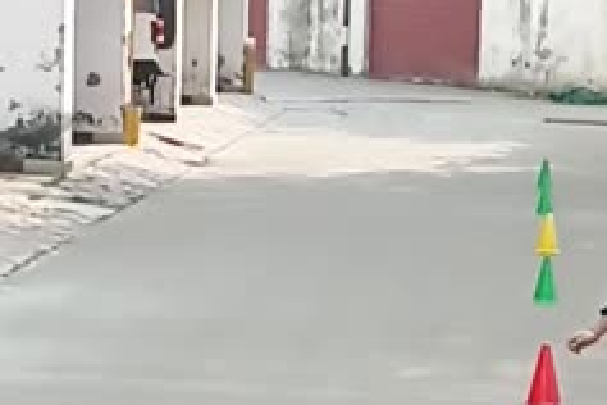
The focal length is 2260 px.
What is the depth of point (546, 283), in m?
12.52
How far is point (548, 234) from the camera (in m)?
13.78
